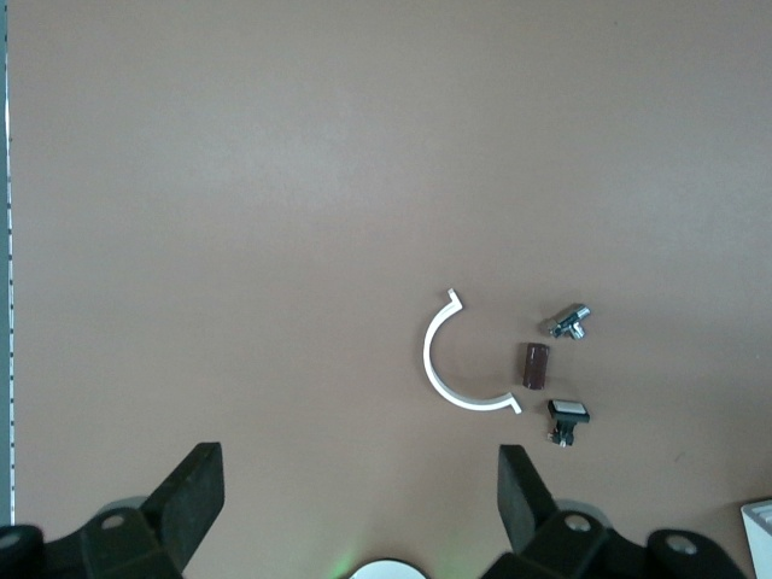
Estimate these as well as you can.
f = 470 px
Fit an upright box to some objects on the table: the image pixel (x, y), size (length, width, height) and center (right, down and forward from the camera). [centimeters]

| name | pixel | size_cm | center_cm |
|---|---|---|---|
| white curved plastic part | [506, 401] | [19.5, 9.3, 2.3] | [10.4, 10.7, 66.8] |

